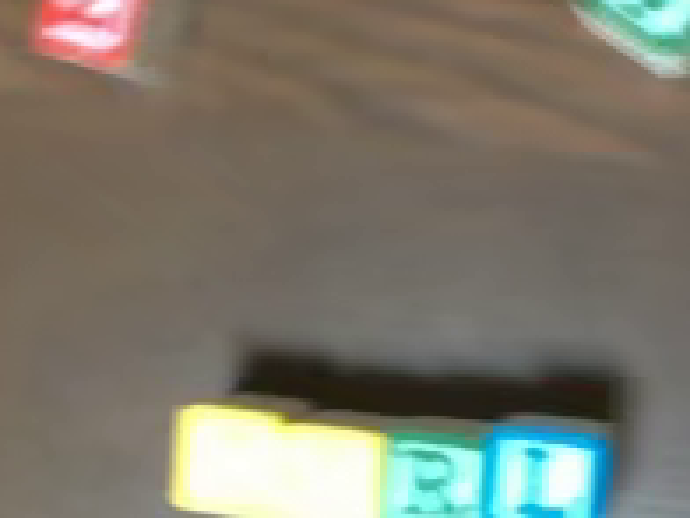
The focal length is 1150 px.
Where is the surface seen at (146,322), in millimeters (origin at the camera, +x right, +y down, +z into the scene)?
(-61, 21, 370)

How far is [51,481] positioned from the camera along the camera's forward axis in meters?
0.38

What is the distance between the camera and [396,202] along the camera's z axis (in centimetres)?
34.4

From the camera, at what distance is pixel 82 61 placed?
377 mm

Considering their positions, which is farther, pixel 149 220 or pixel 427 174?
pixel 149 220

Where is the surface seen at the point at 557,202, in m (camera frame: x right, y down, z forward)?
(0.063, -0.016, 0.329)

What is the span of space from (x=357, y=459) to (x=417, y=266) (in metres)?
0.06

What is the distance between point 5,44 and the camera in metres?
0.39

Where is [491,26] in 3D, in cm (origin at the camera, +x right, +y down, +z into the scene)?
(4.4, -6.8, 33.6)

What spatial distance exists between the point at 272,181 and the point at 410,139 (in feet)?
0.15

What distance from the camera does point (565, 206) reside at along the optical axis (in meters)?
0.33

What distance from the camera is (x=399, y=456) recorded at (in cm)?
31.3

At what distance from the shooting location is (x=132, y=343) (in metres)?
0.37

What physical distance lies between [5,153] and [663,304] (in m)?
0.21

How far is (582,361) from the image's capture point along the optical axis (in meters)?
0.33

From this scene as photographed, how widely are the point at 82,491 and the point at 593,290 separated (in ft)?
0.58

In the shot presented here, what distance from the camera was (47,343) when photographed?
1.250 feet

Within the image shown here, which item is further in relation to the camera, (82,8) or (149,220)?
(149,220)

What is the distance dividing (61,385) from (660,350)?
0.19 metres

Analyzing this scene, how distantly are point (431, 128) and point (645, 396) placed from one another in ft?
0.33
